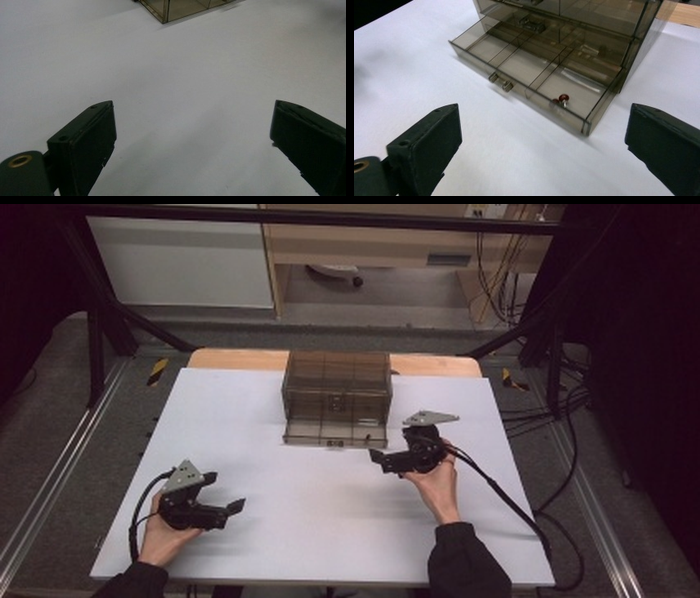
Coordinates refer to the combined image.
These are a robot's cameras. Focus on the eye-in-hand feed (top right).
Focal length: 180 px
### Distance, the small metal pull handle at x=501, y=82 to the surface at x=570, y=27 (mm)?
98 millimeters

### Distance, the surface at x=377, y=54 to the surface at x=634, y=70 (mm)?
421 millimeters

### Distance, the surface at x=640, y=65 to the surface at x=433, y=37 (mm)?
347 millimeters

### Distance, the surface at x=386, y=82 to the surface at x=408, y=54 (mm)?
65 millimeters

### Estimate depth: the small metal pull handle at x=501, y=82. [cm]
21 centimeters

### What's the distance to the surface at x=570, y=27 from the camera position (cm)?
18 centimeters

